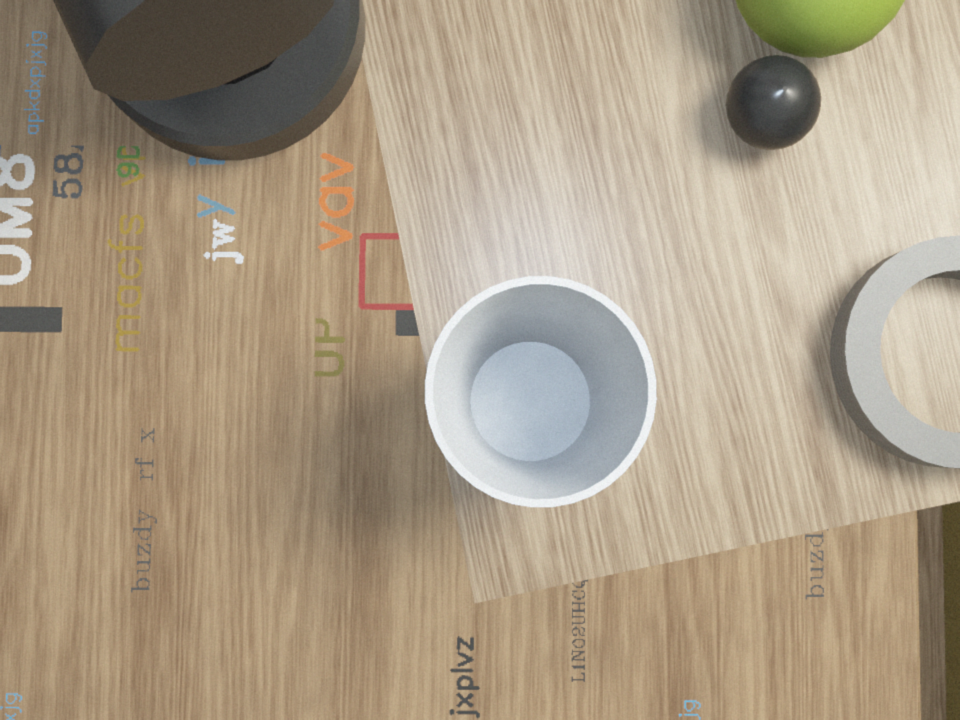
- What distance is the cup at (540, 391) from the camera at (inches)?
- 21.9 inches
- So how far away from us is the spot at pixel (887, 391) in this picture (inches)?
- 21.1 inches
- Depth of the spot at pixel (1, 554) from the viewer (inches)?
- 21.9 inches
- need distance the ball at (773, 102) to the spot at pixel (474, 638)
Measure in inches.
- 11.3 inches
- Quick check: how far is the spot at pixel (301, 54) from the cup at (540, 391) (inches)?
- 7.6 inches
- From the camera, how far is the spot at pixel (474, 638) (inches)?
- 21.7 inches
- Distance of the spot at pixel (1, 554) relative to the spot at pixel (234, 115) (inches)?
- 9.4 inches
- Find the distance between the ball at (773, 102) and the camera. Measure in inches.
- 20.7 inches
